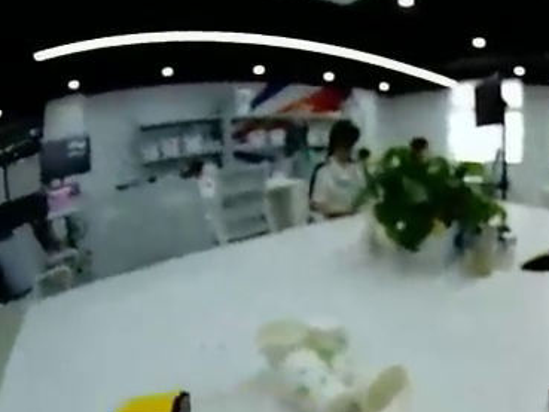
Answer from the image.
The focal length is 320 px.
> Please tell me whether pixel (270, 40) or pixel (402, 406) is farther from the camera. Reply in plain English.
Pixel (270, 40) is the farther one.
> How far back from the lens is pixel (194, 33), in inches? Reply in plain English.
Maybe 122.5 inches.
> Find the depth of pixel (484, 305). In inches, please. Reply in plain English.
Depth: 19.4 inches.
